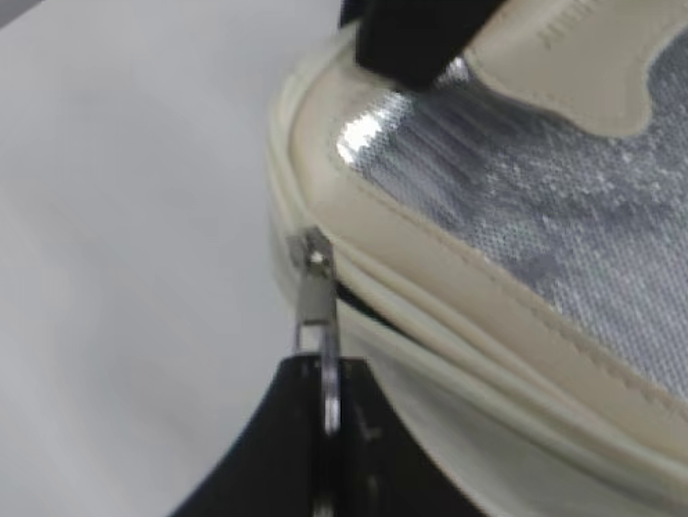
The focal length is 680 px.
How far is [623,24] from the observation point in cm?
15.6

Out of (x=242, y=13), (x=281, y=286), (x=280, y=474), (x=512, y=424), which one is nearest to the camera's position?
(x=280, y=474)

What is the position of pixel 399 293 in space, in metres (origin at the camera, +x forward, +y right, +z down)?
(0.137, 0.011, 0.007)

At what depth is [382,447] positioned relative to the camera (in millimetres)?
89

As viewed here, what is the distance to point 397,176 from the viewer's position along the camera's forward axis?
147 millimetres

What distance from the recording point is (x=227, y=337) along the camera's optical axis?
0.28 m

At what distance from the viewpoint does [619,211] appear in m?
0.14

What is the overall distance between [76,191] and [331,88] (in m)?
0.22

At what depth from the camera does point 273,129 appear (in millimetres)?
155

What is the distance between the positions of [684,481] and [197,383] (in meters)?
0.20

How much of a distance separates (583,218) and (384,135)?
0.04 m

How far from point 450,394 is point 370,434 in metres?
0.05

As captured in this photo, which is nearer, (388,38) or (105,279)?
(388,38)

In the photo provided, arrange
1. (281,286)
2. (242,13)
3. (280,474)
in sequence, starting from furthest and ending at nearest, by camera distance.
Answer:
(242,13)
(281,286)
(280,474)

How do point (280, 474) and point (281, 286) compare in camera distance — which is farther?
point (281, 286)

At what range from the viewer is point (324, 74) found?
155mm

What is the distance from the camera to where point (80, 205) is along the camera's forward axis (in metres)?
0.32

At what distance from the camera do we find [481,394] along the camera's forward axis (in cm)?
13.1

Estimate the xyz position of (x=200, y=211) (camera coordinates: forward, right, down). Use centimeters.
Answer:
(31.3, -6.7, -2.2)

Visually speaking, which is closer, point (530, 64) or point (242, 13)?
point (530, 64)

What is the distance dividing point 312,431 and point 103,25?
1.137 feet

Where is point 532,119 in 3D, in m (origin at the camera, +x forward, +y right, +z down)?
(0.151, 0.041, -0.030)

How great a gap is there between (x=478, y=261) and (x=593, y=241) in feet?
0.08
